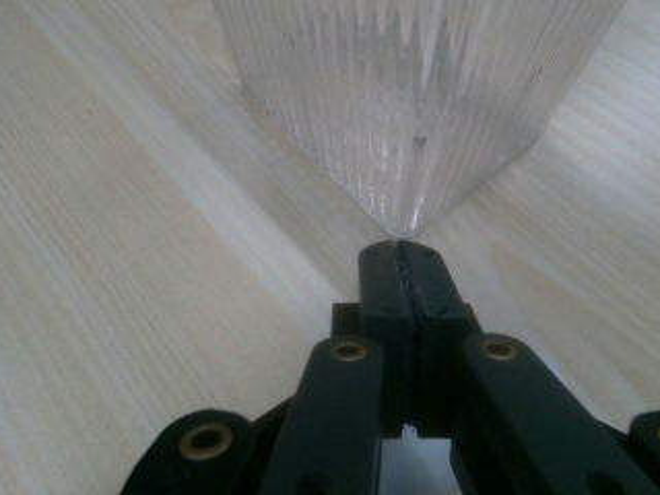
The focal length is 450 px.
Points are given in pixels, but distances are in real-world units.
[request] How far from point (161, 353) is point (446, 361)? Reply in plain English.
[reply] Point (161, 353) lies at a distance from point (446, 361) of about 9.2 centimetres.
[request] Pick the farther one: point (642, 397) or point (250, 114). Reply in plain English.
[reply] When point (642, 397) and point (250, 114) are compared by camera distance, the farther is point (250, 114).
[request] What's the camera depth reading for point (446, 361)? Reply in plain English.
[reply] Looking through the camera, point (446, 361) is about 7.7 centimetres away.
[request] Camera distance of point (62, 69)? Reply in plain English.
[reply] Point (62, 69) sits 19.3 centimetres from the camera.
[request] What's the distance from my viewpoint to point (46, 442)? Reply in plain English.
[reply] In camera coordinates, point (46, 442) has a depth of 12.6 centimetres.
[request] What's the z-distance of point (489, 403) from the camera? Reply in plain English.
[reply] Point (489, 403) is at a depth of 6.0 centimetres.
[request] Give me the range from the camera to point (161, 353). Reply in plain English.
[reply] In camera coordinates, point (161, 353) has a depth of 13.6 centimetres.
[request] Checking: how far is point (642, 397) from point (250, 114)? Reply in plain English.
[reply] The real-world distance between point (642, 397) and point (250, 114) is approximately 16.3 centimetres.
